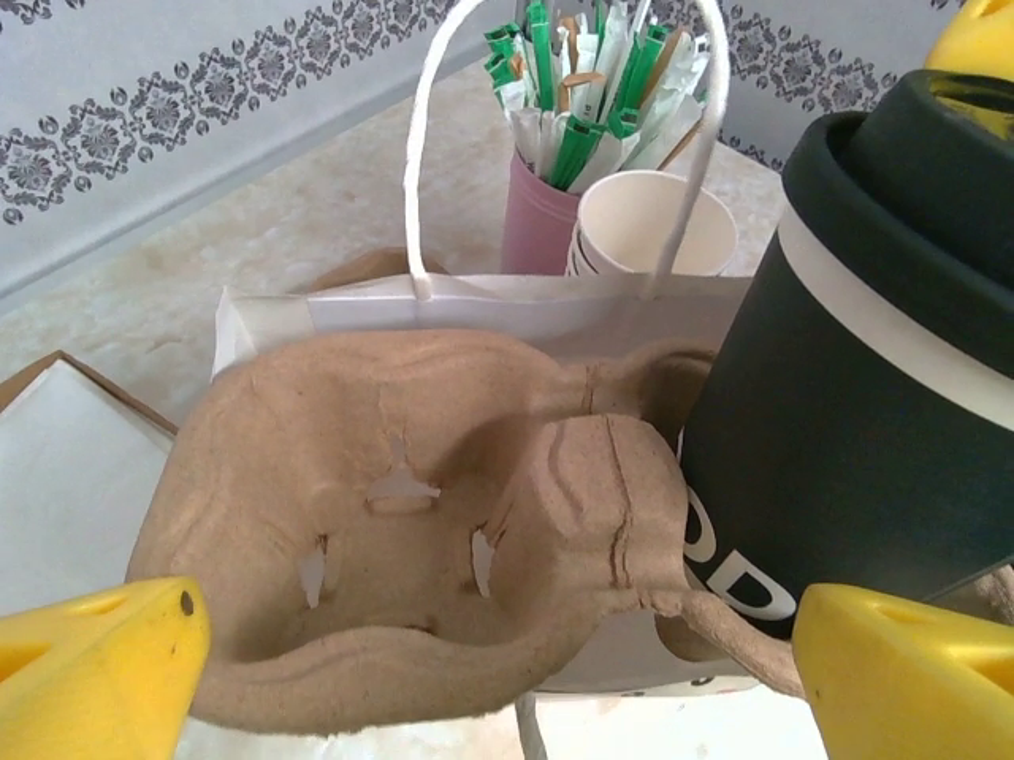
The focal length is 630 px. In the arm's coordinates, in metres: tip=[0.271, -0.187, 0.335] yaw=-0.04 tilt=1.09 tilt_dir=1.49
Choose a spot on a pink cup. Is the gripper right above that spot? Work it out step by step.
Pink cup: at (541, 217)
Going straight down, the gripper lands at: (486, 660)
Error right in the image ≈ 0.042 m
Error up in the image ≈ 0.320 m
Image right, in the arm's axes = (cos(yaw), sin(yaw)) = (cos(-0.04), sin(-0.04)) = (0.999, -0.040)
Image up, in the arm's axes = (-sin(yaw), cos(yaw)) = (0.040, 0.999)
Move = error right × image right + error up × image up = 0.042 × (0.999, -0.040) + 0.320 × (0.040, 0.999) = (0.055, 0.318) m
Goal = tip + move = (0.271, -0.187) + (0.055, 0.318) = (0.326, 0.131) m
Distance to move = √(0.055² + 0.318²) = 0.323 m
Lined up (within 0.02 m)? 0.323 ≥ 0.02, so no
